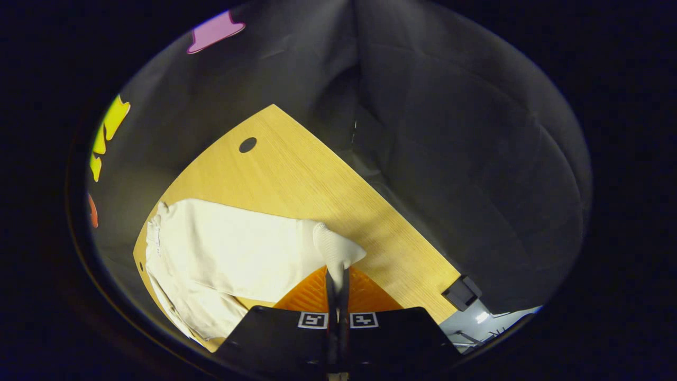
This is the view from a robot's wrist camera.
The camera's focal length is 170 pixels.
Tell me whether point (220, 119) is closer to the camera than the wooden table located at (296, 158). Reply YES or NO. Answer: NO.
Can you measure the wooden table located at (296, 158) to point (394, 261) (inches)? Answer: 12.2 inches.
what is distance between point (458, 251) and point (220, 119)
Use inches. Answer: 50.9 inches.
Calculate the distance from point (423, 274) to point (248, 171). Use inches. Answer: 17.5 inches.
